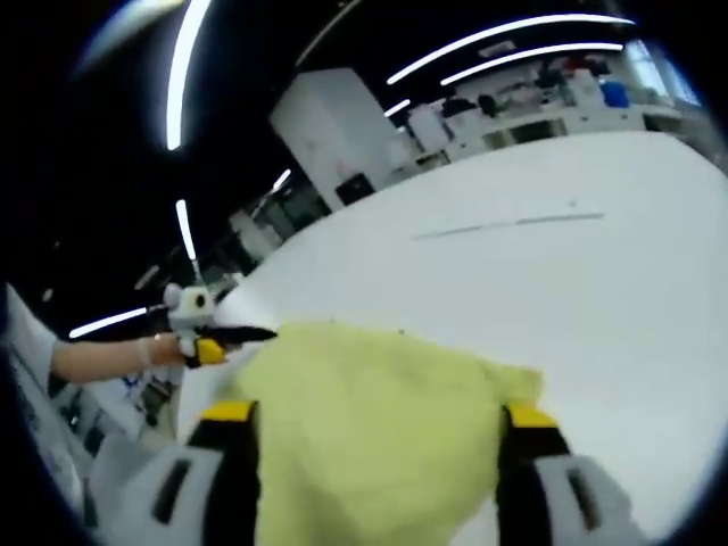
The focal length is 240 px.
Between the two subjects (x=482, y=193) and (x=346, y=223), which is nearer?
(x=482, y=193)

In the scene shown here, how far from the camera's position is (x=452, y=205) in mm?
423

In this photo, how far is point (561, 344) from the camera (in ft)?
0.39

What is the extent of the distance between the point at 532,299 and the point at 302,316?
1.095ft

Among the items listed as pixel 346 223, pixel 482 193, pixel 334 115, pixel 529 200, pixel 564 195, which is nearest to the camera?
pixel 564 195

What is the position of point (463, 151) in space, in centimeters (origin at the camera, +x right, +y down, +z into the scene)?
(79.7, -128.1, 177.3)

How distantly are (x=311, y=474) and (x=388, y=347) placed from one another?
0.13m

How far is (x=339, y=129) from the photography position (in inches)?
87.97

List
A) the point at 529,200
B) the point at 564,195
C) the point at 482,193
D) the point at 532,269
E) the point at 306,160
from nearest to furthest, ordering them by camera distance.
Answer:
the point at 532,269 < the point at 564,195 < the point at 529,200 < the point at 482,193 < the point at 306,160

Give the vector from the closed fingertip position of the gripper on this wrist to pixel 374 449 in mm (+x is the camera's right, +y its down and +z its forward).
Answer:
(-12, 46, 4)

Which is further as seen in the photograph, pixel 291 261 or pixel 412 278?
pixel 291 261

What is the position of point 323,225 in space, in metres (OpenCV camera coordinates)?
(-0.274, -0.360, 1.212)

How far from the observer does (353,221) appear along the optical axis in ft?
2.71

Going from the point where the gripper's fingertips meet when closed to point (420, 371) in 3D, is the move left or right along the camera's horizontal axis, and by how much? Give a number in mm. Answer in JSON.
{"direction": "right", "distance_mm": 22}

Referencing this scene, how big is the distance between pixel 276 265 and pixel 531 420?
1115 millimetres

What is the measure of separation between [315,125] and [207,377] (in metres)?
2.95

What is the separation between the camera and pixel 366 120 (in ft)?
8.05

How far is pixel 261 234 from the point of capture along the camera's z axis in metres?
5.20

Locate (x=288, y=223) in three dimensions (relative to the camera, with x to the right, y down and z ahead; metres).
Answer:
(-2.084, -1.680, 5.280)

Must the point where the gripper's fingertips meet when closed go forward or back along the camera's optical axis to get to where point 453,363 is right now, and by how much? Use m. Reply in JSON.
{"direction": "forward", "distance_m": 0.027}

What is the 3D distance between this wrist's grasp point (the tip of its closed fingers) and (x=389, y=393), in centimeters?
4.1

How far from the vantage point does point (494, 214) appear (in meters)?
0.30

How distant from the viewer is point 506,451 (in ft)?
0.23

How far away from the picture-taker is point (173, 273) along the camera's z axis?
12.904 feet

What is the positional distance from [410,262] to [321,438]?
24.8 cm

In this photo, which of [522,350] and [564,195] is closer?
[522,350]

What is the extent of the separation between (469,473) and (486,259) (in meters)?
0.21
